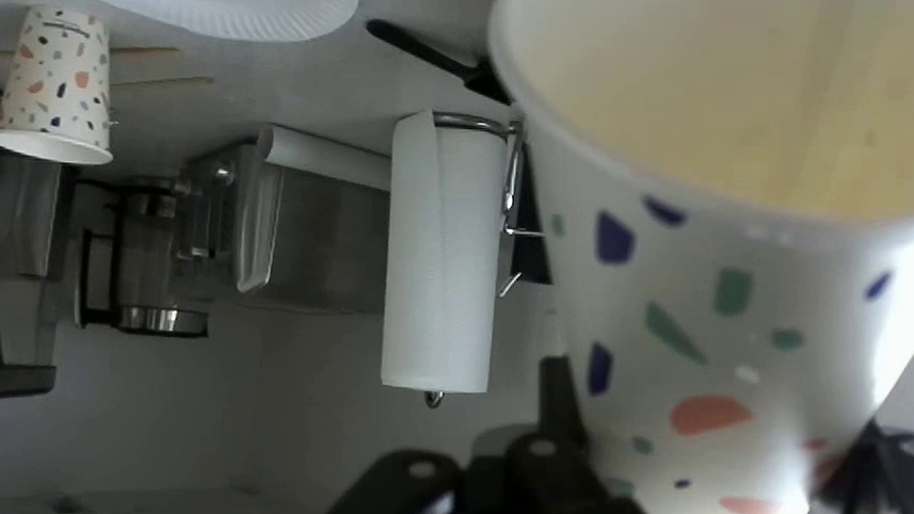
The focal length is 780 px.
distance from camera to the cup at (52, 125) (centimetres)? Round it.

62 centimetres.

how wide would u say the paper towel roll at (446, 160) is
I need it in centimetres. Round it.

11 centimetres.

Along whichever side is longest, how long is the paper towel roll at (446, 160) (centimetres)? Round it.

27 centimetres.

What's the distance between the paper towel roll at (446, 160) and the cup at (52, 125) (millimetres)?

353 millimetres.

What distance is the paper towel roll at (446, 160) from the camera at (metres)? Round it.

0.82 metres.

